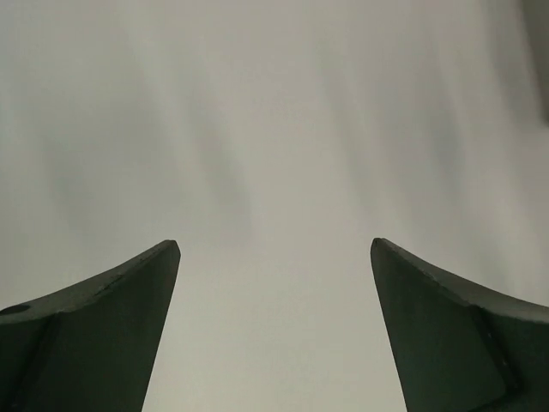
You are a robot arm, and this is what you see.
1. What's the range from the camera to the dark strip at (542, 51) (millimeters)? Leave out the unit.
430
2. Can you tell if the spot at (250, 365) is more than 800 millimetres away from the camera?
No
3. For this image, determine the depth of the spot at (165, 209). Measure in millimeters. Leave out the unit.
306
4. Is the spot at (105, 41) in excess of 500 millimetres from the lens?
No
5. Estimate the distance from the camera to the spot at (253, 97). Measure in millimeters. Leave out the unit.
330
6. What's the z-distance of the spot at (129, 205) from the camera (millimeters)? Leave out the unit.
297
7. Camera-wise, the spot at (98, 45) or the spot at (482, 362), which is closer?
spot at (482, 362)
